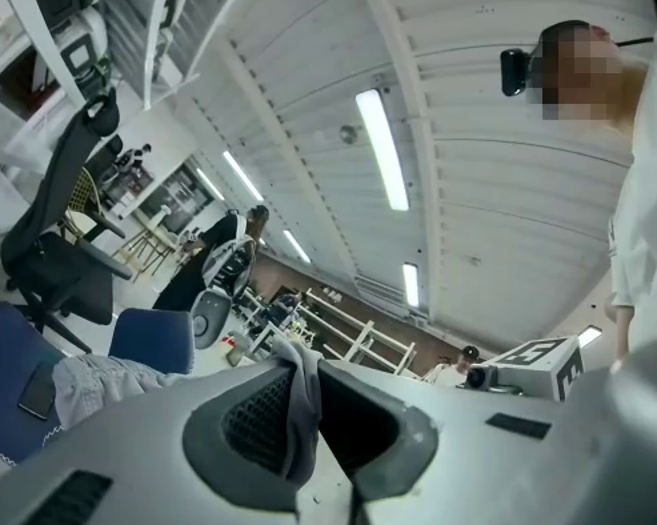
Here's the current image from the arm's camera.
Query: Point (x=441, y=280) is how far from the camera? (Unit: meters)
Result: roughly 3.111 meters
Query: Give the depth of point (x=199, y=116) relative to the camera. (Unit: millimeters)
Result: roughly 3140 millimeters
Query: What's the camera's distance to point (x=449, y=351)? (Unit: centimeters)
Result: roughly 377.0 centimeters
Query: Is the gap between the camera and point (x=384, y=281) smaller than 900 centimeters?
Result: yes
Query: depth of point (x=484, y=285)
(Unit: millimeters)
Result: roughly 2544 millimeters
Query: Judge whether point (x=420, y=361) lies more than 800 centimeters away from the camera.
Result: no
